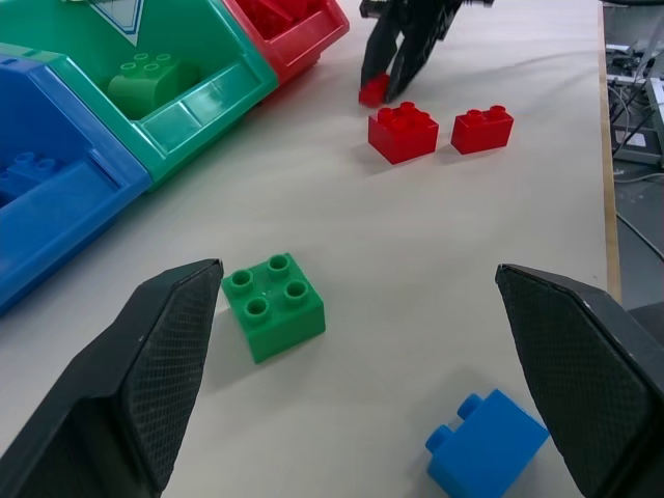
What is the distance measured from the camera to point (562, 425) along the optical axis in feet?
0.242

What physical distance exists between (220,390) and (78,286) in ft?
0.317

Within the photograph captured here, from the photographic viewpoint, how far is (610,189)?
0.755 ft

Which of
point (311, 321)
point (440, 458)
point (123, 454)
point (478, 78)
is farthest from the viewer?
point (478, 78)

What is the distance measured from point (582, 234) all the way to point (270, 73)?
212 mm

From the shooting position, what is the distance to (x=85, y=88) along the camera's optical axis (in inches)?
7.61

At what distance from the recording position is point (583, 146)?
0.854 feet

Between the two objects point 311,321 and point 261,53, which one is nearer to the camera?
point 311,321

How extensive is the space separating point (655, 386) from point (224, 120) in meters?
0.236

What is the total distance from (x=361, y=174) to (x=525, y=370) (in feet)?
0.587

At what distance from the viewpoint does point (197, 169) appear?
262 mm

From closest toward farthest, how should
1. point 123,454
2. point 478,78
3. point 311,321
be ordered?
point 123,454
point 311,321
point 478,78

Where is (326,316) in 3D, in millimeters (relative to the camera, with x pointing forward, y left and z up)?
(177, 2, -29)

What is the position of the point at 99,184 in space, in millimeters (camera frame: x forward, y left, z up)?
(186, 106, 30)

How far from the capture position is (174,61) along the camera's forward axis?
0.270 m

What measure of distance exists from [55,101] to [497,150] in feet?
0.802

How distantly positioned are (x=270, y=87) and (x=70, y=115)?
12.6 centimetres

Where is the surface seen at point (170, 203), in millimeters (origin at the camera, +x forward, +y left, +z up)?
(240, 95, 28)

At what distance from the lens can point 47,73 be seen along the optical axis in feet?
0.606

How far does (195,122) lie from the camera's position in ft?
0.754

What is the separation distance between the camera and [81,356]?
2.43 inches

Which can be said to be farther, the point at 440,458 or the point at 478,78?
the point at 478,78

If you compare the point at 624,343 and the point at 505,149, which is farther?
the point at 505,149
